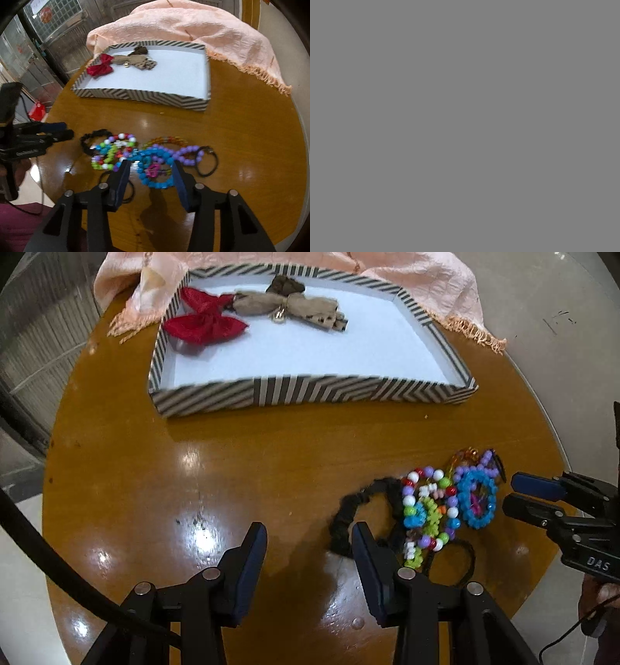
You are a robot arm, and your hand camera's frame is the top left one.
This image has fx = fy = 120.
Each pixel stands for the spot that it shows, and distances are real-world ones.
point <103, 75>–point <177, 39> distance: 11.1 in.
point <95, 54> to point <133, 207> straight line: 19.0 in.
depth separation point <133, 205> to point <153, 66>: 4.7 in.
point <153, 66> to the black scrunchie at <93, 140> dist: 9.1 in.
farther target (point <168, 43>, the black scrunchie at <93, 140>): Point <168, 43>.
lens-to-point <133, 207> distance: 6.0 in.
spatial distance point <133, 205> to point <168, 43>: 16.0 in.
